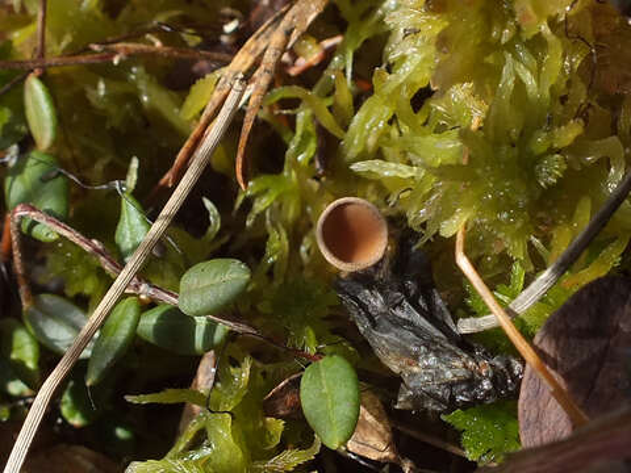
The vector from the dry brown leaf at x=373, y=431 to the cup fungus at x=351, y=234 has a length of two centimetres.
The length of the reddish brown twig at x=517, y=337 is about two centimetres.
